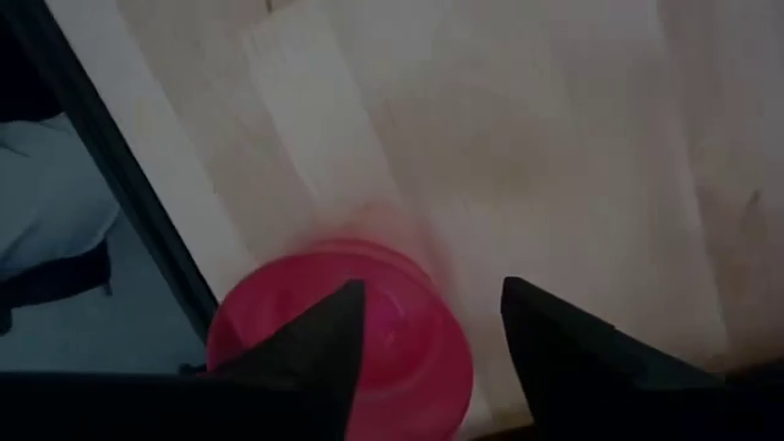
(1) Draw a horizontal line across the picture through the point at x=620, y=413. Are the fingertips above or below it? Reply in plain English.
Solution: The fingertips appear above the point at x=620, y=413 in the picture.
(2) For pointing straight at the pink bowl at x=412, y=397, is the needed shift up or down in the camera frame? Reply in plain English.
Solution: Down in the wrist-cam view.
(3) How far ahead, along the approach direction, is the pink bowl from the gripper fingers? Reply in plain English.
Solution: Something like 5.9 cm.
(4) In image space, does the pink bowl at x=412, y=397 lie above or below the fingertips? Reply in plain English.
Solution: The pink bowl at x=412, y=397 appears below the fingertips in the frame.
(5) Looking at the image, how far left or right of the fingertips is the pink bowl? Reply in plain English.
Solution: Estimate: 0.3 cm left.
